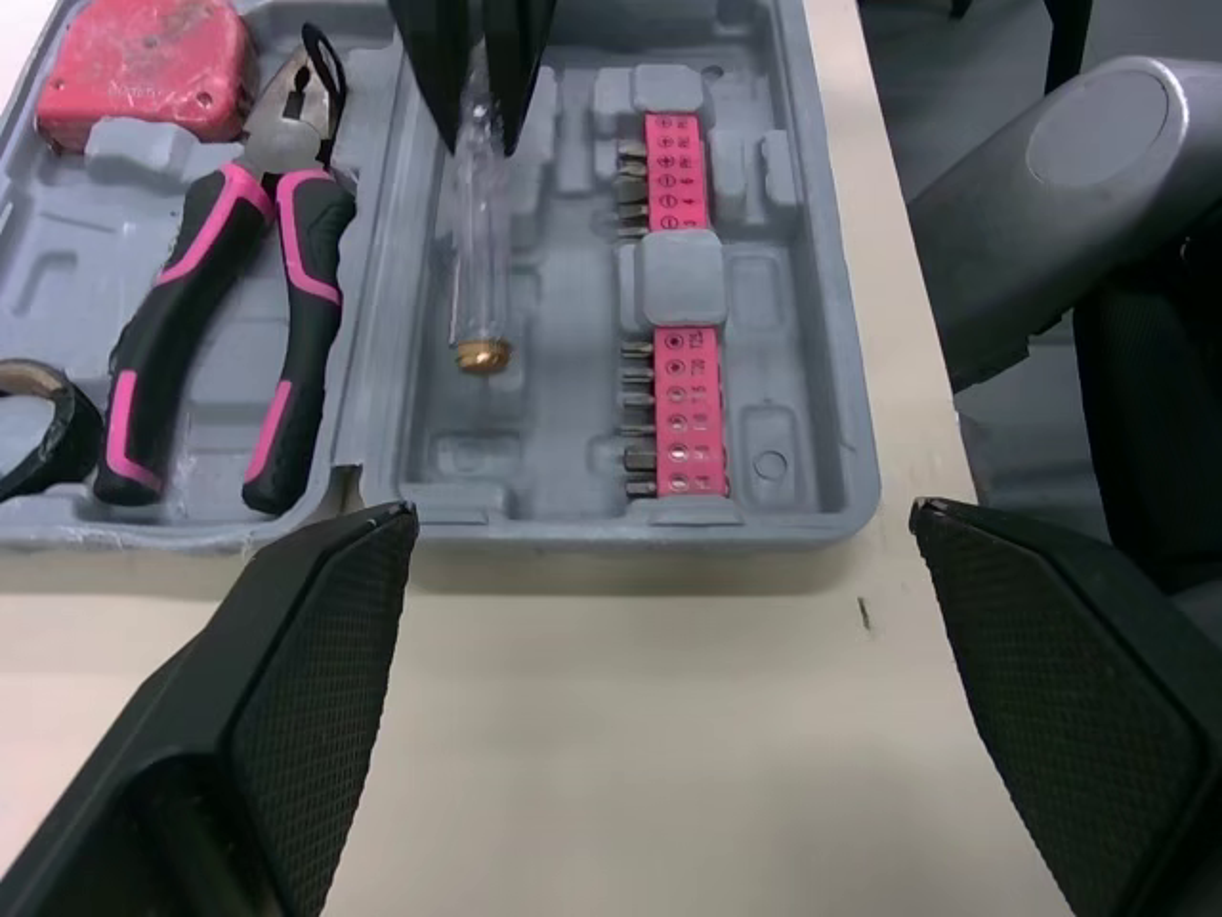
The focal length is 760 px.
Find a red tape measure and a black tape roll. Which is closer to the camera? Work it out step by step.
Red tape measure: at (146, 67), depth ≈ 23.3 cm
Black tape roll: at (29, 428), depth ≈ 19.4 cm
Compare the depths: 19.4 < 23.3
Closer: black tape roll
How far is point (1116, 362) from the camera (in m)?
0.354
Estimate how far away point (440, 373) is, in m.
0.191
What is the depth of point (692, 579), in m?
0.174
